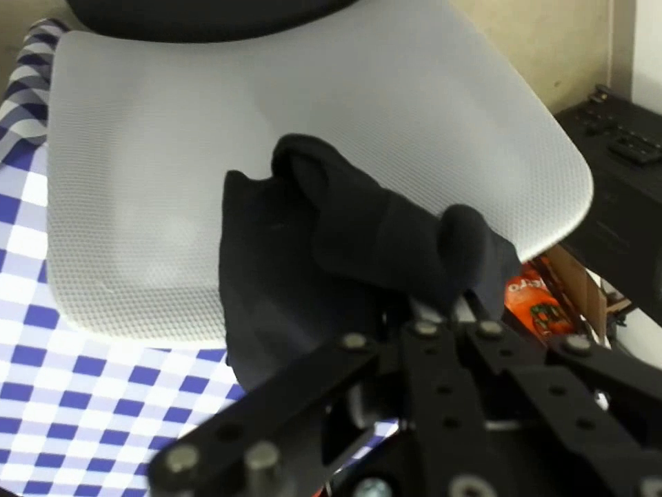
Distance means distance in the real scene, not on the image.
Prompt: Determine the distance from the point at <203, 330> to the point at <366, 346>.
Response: 26.8 cm

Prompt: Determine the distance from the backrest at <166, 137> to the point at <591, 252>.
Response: 152.5 cm

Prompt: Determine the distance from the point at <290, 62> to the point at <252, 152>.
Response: 18.9 cm

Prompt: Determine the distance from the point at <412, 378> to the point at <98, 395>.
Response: 86.4 cm

